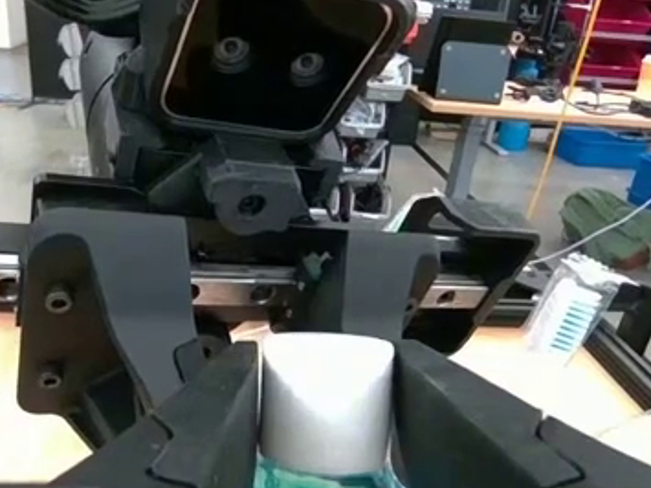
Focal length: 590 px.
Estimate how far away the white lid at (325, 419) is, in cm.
9.3
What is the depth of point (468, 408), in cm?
7.6
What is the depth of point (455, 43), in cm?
196.3
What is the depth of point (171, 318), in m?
0.116
